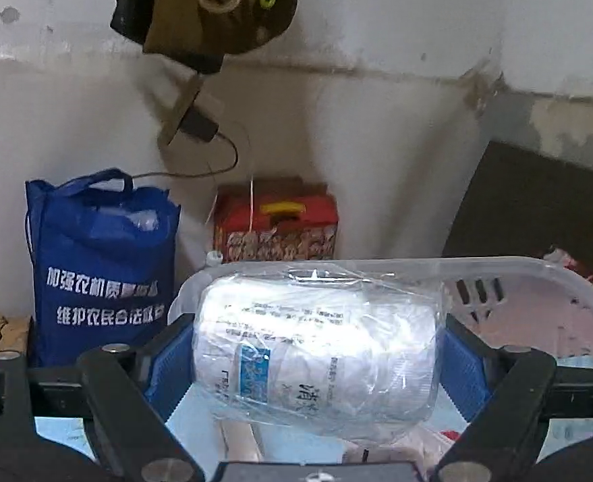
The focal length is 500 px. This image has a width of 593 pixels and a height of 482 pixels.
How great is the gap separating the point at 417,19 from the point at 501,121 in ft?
1.297

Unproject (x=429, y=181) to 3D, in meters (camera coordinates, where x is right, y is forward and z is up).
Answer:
(0.343, 1.263, 0.152)

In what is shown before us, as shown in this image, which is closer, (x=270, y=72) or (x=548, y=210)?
(x=270, y=72)

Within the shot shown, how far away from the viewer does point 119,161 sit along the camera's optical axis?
86.9cm

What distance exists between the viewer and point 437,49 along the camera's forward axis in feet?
3.710

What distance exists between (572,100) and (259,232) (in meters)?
0.827

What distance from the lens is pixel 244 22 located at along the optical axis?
2.165 ft

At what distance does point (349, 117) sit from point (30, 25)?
2.249 feet

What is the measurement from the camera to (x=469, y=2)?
1.128m

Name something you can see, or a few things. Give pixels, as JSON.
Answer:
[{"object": "clear basket", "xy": [550, 277]}, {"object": "plastic-wrapped white bottle", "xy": [315, 354]}]

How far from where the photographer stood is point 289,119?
1011 mm

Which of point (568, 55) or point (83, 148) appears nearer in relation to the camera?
point (83, 148)

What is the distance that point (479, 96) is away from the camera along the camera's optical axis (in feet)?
4.094

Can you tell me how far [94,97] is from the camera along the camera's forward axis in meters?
0.802

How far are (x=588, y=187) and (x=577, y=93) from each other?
9.51 inches

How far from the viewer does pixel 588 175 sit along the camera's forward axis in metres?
1.028

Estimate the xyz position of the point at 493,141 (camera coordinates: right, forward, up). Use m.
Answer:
(0.538, 1.281, 0.268)

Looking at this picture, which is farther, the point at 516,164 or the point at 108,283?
the point at 516,164
